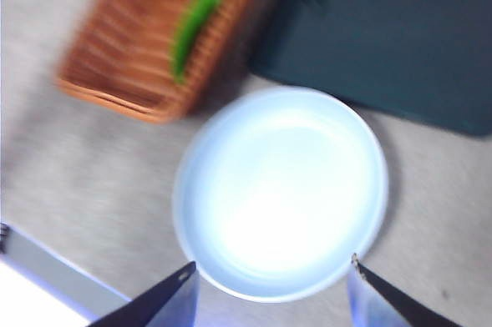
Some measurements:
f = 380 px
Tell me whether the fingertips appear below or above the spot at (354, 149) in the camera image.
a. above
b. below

b

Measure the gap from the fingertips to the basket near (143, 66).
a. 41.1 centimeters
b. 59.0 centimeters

a

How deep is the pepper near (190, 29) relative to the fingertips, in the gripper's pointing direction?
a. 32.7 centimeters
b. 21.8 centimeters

a

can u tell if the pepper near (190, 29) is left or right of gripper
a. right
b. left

b

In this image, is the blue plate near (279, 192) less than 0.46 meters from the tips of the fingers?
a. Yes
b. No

a

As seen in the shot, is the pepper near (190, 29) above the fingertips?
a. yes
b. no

a

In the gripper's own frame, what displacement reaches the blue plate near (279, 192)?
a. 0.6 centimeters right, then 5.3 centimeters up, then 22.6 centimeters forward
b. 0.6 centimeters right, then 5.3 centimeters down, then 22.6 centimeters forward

b

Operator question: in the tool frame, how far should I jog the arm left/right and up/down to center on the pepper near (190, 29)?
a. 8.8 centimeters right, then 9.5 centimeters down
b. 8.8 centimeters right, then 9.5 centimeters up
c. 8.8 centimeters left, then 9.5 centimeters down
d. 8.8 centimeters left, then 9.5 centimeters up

d

